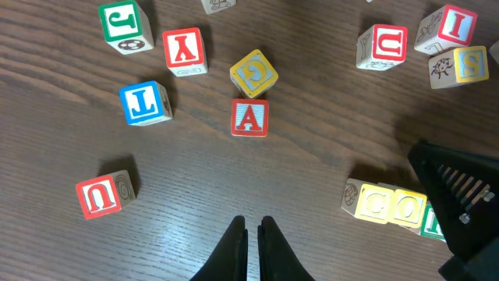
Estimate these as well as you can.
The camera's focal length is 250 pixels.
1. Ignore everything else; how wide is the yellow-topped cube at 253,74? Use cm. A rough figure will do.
3
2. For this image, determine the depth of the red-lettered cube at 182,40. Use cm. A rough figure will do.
20
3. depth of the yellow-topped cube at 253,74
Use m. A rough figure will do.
0.21
